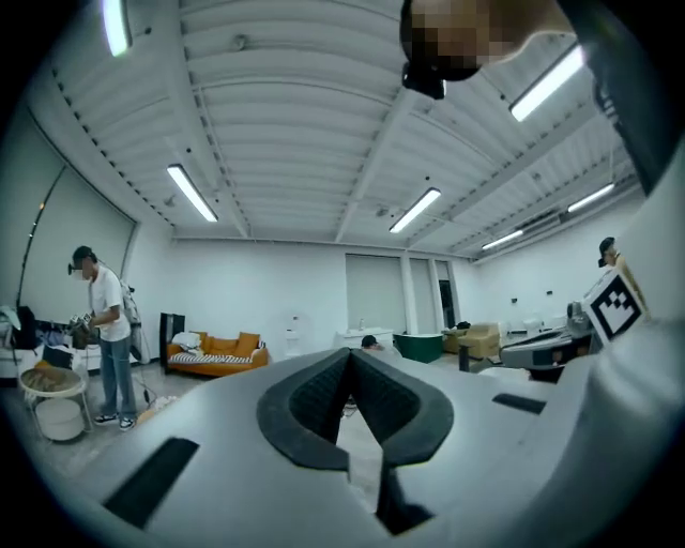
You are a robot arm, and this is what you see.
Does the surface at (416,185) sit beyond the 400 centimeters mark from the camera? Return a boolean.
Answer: false
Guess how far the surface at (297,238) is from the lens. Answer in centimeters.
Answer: It's about 316.2 centimeters away.
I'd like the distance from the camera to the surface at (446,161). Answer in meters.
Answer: About 1.567 meters from the camera.
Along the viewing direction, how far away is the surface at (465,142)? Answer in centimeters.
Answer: Around 126.8 centimeters.
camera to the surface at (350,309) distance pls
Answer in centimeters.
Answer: Approximately 333.3 centimeters.
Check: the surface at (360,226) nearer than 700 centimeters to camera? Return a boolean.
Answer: true
